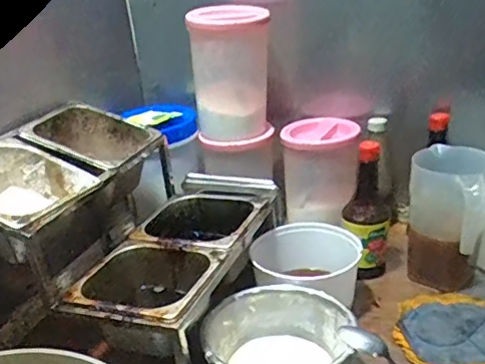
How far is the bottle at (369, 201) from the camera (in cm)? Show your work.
Edge pixels: (366, 140), (366, 279)
Actual size ~ 21.6 cm
Size in pixels = 279 - 140 = 139 px
Focal length ~ 570 px
Depth = focal length * actual size / size in pixels = 570 * 21.6 / 139 = 88.6 cm
